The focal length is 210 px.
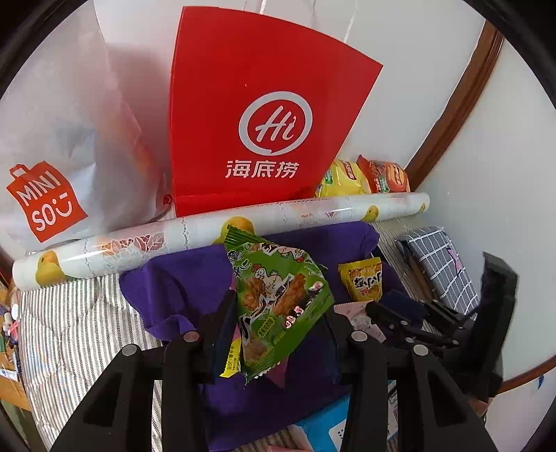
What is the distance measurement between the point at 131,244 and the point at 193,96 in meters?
0.159

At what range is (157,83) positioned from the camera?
0.193 metres

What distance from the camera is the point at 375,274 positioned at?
0.254 meters

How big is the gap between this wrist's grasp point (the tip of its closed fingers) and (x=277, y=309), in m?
0.041

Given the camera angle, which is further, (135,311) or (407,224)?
(407,224)

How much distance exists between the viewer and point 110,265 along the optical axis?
18.5 cm

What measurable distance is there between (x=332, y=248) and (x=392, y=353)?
0.831 feet

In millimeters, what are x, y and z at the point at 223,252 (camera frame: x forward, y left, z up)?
(244, 58, -13)

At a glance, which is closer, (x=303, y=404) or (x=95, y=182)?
(x=95, y=182)

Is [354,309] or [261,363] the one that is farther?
[354,309]

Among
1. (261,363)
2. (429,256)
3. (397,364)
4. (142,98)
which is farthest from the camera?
(429,256)

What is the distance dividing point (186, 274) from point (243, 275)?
0.476 feet

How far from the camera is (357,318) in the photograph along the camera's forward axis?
0.800ft

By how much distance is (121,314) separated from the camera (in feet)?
0.630

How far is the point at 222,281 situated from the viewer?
0.808ft

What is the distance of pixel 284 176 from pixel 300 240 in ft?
0.299

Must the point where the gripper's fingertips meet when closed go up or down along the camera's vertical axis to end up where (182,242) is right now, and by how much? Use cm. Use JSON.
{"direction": "up", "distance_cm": 3.4}

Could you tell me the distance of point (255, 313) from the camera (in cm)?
9.6

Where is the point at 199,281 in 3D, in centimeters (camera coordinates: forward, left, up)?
(23.5, 8.6, -4.6)

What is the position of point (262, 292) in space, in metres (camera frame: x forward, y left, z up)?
(0.099, 0.006, -0.024)

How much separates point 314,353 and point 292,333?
177 mm

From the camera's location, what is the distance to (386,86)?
30.8 centimetres

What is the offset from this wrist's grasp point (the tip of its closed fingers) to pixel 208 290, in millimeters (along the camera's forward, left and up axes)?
(105, 76, -21)

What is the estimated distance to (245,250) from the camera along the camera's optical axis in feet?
0.390

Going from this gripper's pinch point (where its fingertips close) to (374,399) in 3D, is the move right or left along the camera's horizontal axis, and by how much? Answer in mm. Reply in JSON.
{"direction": "right", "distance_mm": 30}

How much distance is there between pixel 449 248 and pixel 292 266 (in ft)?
1.784

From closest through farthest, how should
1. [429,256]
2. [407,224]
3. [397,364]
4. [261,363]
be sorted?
[397,364] < [261,363] < [429,256] < [407,224]
